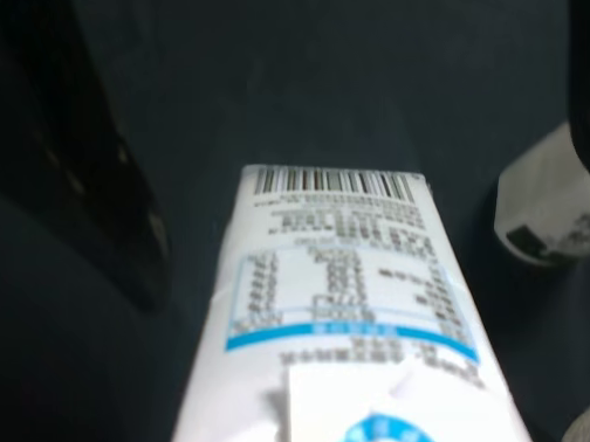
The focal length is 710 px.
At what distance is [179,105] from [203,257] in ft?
0.210

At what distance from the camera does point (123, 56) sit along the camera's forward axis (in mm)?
301

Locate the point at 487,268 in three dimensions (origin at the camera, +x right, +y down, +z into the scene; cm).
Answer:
(8.0, 2.0, 29.5)

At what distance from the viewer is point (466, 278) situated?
295 mm

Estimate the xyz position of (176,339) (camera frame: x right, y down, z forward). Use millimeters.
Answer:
(-48, 48, 290)

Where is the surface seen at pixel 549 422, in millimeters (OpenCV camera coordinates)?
(103, 82, 287)

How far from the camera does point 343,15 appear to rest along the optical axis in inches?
12.27

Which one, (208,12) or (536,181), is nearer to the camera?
(536,181)

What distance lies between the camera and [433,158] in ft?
0.994

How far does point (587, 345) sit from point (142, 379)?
0.182 meters

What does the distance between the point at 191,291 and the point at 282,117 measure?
8.2 centimetres

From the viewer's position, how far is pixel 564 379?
0.289 metres

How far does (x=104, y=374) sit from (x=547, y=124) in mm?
213

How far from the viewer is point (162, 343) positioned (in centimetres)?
29.0

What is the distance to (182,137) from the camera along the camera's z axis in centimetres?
29.7

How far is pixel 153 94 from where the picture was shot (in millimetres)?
299

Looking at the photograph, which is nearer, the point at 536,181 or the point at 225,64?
the point at 536,181

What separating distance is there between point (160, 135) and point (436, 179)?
116mm

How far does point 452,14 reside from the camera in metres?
0.316
